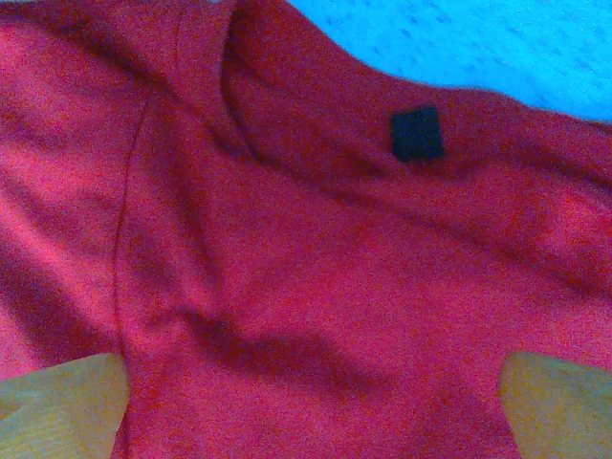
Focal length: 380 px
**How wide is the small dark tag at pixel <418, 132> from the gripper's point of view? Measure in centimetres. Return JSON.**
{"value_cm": 1.7}

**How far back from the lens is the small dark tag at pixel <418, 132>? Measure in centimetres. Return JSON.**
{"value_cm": 12.8}

